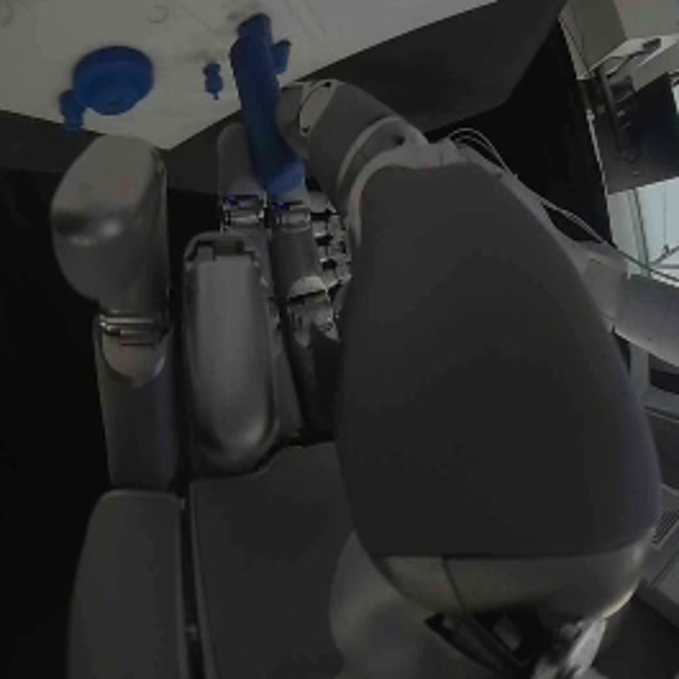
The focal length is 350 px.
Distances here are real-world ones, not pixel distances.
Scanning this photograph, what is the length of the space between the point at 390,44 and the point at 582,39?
1589 mm

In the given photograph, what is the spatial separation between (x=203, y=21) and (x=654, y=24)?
71.33 inches

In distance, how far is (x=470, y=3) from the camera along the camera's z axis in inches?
9.29

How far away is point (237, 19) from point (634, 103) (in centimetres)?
190.6

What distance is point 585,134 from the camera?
125.5cm

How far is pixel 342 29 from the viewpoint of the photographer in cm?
23.4

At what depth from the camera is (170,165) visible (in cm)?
39.1

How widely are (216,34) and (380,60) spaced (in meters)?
0.191

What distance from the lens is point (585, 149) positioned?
127.5 centimetres

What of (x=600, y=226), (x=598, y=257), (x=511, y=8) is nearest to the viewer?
(x=511, y=8)

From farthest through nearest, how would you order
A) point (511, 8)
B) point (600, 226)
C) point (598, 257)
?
point (600, 226) > point (598, 257) > point (511, 8)

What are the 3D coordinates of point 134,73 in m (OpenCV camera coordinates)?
(-0.147, -0.138, 0.183)

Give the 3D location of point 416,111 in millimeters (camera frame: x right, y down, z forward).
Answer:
(127, -300, 505)

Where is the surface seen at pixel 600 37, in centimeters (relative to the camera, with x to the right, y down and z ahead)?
(116.4, -100.2, 97.5)

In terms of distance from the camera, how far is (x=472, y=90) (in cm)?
48.4

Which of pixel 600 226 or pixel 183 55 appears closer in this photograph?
pixel 183 55

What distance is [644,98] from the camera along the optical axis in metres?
1.049

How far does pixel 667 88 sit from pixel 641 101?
0.528 feet

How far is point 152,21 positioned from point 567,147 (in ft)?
5.723

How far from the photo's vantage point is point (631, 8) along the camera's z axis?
808mm

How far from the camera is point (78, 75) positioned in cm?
16.5
